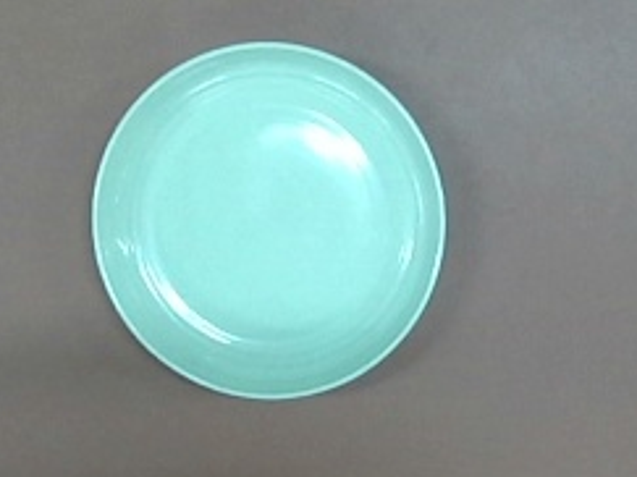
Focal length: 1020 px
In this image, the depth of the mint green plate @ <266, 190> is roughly 23.1 in.
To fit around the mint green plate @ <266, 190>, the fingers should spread 7.8 in.
